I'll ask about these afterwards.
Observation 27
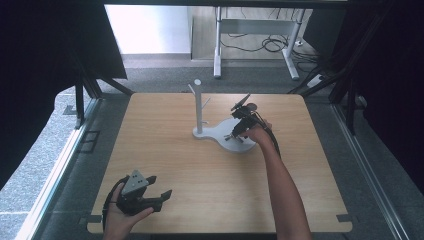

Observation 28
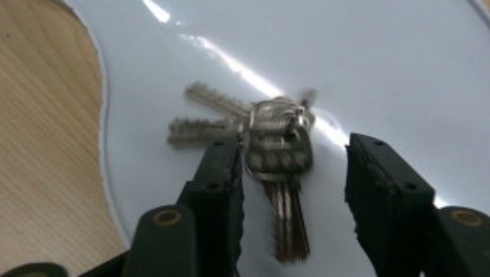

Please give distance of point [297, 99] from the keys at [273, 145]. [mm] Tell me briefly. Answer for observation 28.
~22 millimeters
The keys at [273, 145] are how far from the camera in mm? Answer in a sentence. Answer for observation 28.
It's about 128 millimeters away.
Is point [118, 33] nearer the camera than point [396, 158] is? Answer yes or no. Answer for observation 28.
No
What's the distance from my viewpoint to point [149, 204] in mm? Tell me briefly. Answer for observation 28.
Estimated at 132 millimeters.
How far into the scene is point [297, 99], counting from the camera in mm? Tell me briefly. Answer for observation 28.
Approximately 135 millimeters.
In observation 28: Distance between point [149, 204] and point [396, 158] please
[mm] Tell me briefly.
Somewhere around 92 millimeters.
